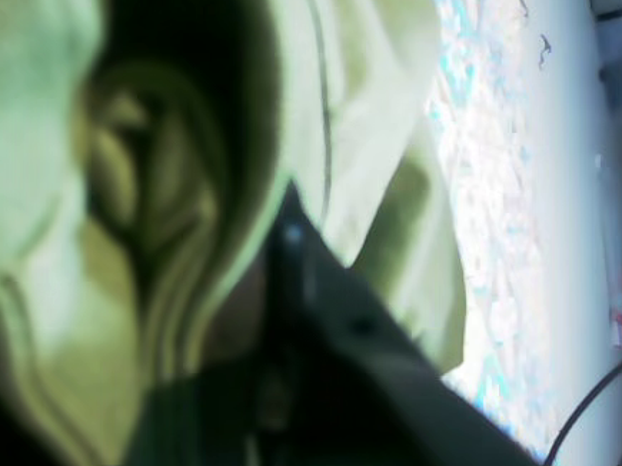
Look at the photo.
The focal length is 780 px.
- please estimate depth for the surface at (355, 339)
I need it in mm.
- Depth: 88 millimeters.
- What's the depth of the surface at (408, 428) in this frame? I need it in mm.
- I'd estimate 75 millimeters.
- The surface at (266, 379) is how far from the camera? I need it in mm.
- Roughly 96 millimeters.
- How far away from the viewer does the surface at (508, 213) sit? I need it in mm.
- 667 millimeters.
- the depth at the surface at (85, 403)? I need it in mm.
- The camera is 81 millimeters from the surface at (85, 403).
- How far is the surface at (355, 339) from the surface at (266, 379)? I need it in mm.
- Around 14 millimeters.
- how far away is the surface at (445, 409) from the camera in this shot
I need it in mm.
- Maybe 79 millimeters.
